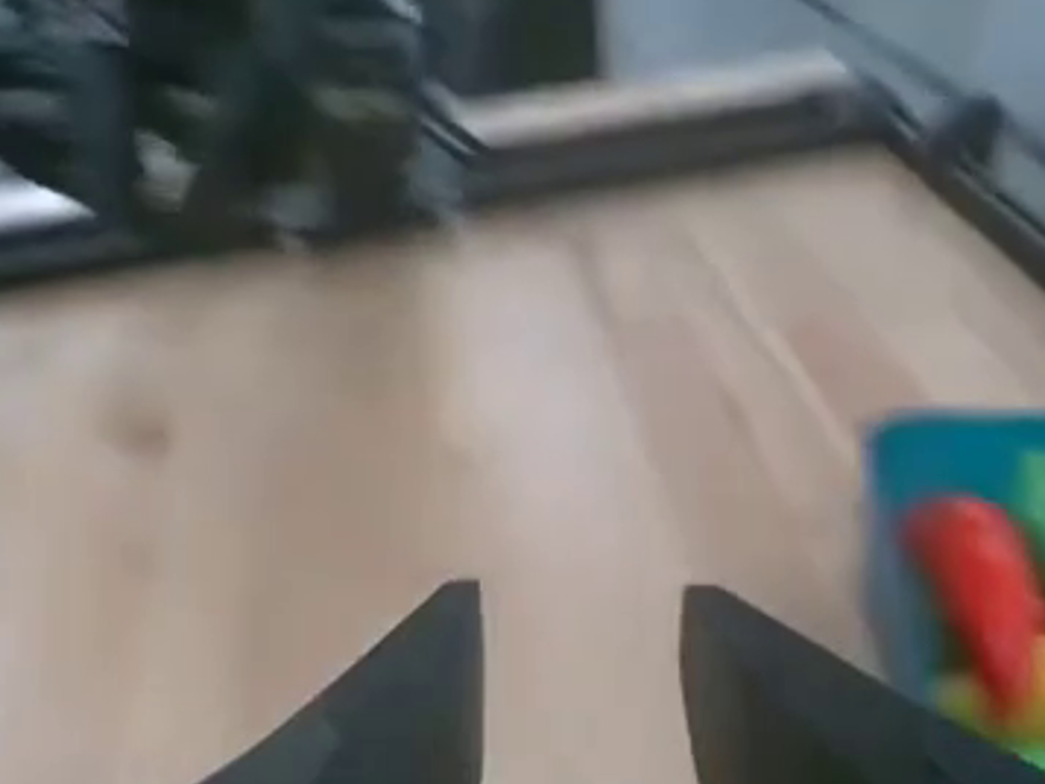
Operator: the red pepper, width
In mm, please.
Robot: Approximately 29 millimeters.
